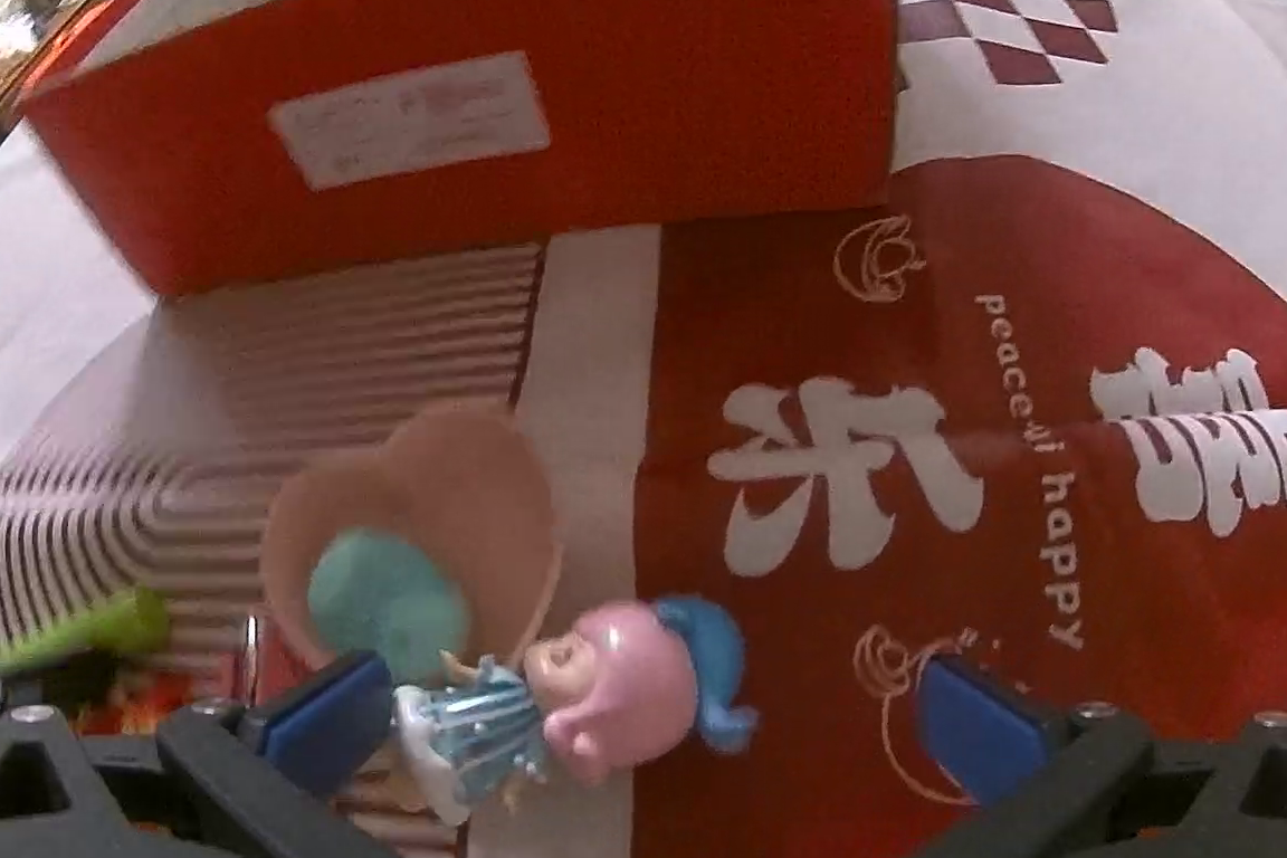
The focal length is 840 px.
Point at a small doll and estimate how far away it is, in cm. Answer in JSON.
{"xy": [610, 694], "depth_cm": 14.0}
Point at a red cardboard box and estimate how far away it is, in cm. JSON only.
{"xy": [598, 3], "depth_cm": 19.0}
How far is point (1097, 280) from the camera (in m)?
0.222
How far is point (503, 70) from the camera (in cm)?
20.9
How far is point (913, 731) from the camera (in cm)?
16.8
